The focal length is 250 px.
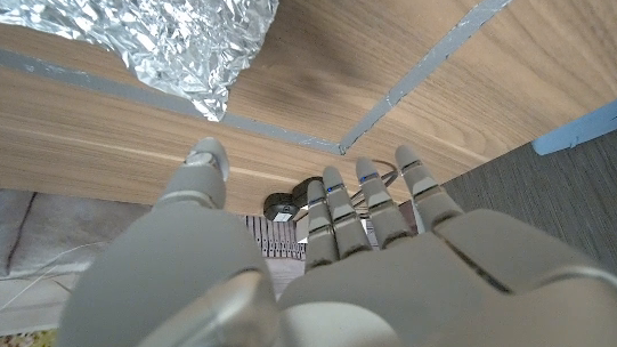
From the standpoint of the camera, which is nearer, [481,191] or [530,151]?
[530,151]

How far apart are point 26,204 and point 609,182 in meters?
1.819

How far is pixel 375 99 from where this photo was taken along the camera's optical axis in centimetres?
24.8

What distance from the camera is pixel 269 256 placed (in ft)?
1.649

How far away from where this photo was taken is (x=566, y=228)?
1087 millimetres

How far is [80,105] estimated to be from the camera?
0.816ft

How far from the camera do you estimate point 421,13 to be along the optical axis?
179mm

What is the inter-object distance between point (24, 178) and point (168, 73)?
0.335 metres

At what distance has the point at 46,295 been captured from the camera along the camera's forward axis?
340 mm

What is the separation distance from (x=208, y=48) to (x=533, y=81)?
28.5cm

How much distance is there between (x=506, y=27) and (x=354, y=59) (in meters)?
0.116

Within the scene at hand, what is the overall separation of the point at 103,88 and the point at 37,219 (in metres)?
0.280

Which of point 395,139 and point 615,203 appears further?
point 615,203

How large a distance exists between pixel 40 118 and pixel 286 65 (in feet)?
0.796

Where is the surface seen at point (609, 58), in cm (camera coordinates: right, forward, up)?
(26.7, 21.3, 9.3)

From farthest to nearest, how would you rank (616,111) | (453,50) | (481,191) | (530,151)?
(481,191)
(530,151)
(616,111)
(453,50)

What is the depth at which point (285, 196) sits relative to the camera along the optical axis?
43.0cm

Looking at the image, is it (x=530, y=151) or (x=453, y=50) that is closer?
(x=453, y=50)

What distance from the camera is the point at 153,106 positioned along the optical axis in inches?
9.94

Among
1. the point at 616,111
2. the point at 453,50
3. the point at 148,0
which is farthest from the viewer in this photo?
the point at 616,111

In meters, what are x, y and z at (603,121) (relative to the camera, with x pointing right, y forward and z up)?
(1.180, 0.947, 0.190)

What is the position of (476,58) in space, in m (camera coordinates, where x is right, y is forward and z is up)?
(0.143, 0.212, 0.089)

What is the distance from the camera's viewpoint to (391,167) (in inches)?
14.52
